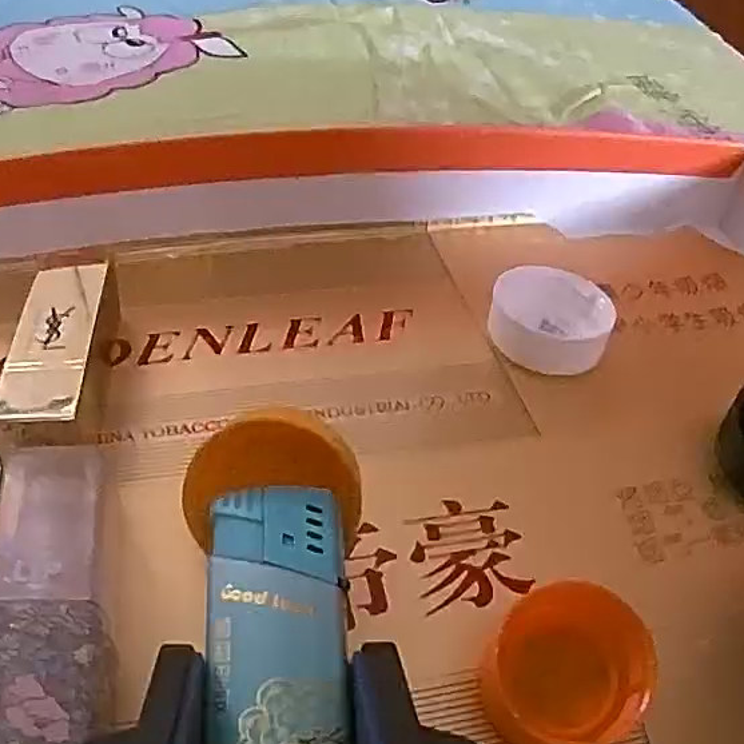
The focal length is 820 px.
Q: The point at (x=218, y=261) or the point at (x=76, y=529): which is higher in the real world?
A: point at (x=76, y=529)
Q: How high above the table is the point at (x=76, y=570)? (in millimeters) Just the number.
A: 20
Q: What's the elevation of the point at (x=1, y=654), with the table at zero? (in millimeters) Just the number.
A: 19
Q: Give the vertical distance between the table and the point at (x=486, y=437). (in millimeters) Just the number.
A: 0
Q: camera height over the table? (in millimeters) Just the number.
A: 131
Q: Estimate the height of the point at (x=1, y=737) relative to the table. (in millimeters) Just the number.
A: 17
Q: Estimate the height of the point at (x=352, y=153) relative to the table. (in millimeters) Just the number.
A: 24
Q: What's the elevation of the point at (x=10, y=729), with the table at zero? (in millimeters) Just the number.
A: 18
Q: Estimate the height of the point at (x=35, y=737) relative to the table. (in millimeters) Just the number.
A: 17
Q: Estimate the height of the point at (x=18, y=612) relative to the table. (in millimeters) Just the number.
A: 19
